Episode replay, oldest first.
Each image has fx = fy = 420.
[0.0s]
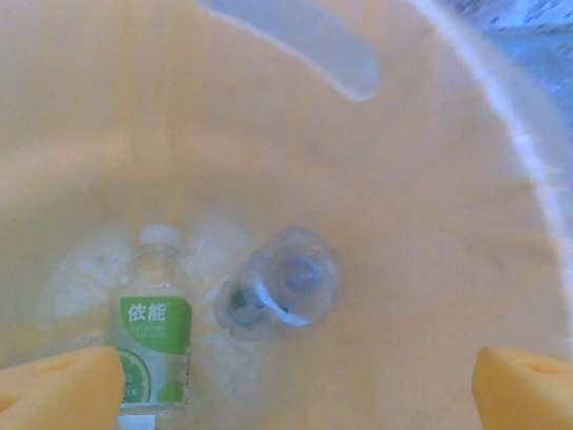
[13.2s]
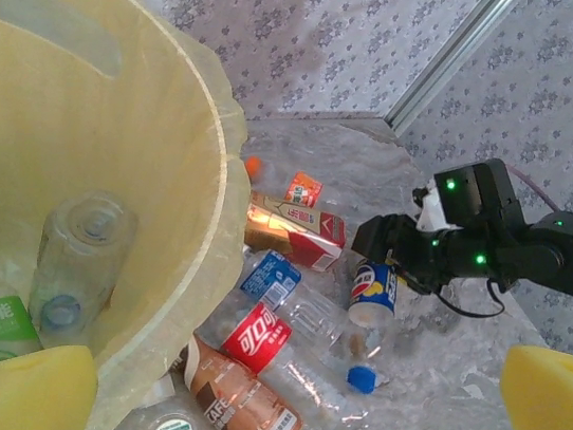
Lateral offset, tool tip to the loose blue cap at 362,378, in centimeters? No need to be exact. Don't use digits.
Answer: Right by seven centimetres.
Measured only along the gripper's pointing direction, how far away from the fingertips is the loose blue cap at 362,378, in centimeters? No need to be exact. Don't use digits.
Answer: Twenty-six centimetres.
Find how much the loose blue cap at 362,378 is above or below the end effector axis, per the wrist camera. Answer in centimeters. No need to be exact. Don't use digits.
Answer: Down by twenty-nine centimetres.
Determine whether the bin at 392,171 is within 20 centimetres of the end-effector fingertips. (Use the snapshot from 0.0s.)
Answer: Yes.
